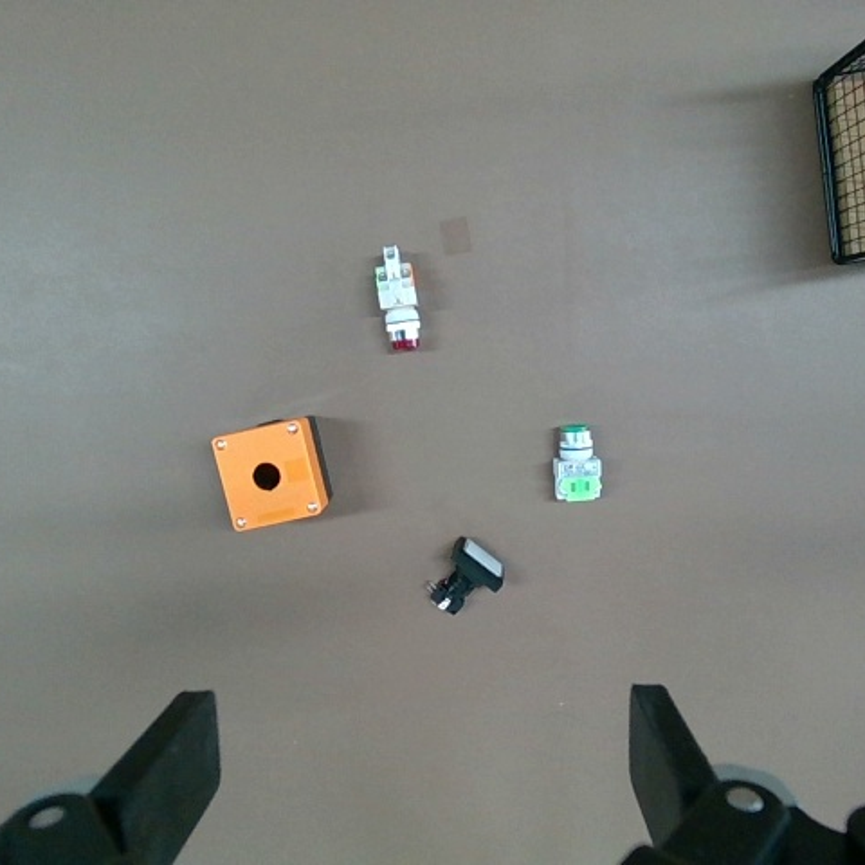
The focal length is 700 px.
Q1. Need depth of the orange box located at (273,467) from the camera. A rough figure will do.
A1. I'd say 554 mm.

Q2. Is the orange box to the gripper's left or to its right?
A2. Should be left.

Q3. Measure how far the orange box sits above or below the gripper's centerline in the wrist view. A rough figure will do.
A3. Target offset 6 mm up.

